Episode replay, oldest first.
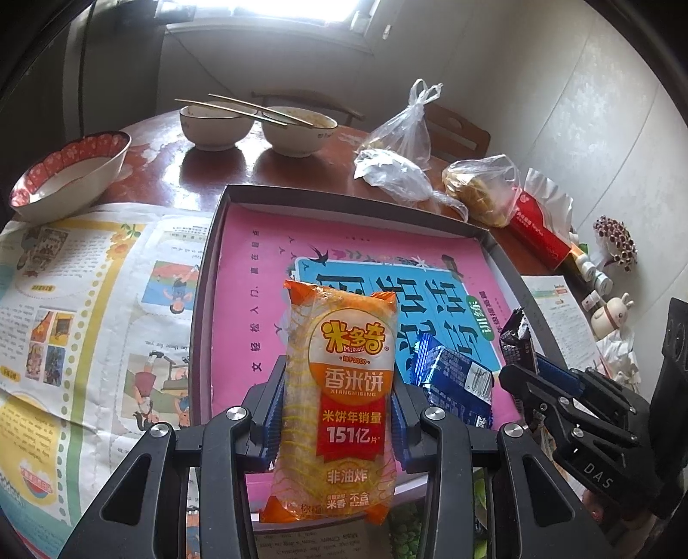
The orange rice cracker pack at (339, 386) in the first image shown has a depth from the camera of 9 cm.
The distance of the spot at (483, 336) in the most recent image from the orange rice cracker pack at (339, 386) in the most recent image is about 18 cm.
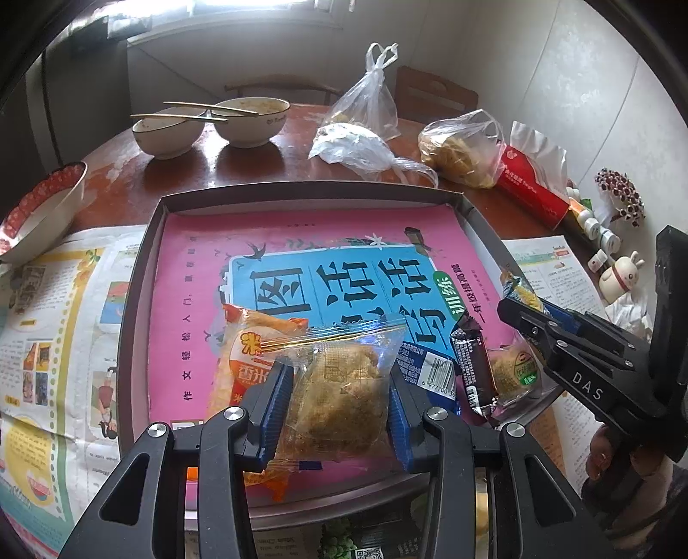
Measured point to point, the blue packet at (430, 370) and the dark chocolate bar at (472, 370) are 3 cm apart.
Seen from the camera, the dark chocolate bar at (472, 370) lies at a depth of 14 cm.
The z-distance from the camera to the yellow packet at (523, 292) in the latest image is 16 cm.
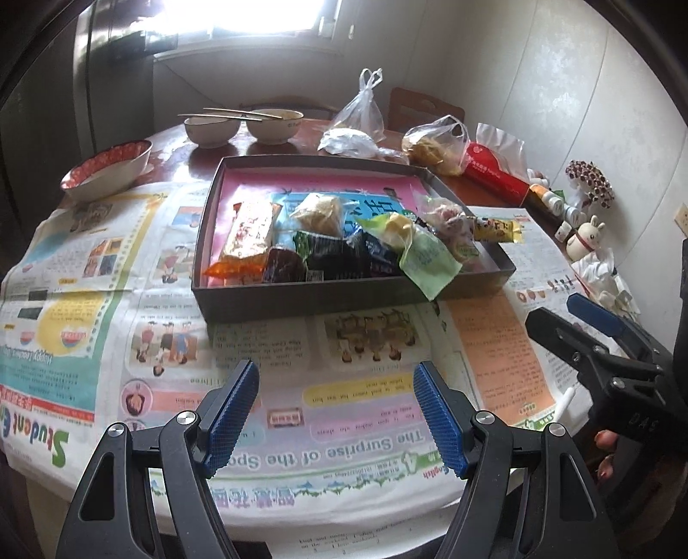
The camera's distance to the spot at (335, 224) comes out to 22 cm.
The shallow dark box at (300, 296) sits 18 cm from the camera.
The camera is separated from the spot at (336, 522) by 11 cm.
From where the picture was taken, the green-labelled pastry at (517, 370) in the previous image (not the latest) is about 14 cm away.
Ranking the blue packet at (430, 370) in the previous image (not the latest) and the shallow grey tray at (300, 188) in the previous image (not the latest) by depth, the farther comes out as the shallow grey tray.
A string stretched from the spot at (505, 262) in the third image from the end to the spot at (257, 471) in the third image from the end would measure 31 cm.
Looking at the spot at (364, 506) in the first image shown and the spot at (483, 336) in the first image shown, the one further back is the spot at (483, 336) in the first image shown.
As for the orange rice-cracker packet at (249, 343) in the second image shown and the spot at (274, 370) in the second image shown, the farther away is the orange rice-cracker packet at (249, 343) in the second image shown.
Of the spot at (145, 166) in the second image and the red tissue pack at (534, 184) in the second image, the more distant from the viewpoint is the red tissue pack at (534, 184) in the second image.
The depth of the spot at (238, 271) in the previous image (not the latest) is 18 cm.
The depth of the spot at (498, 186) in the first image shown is 38 cm.
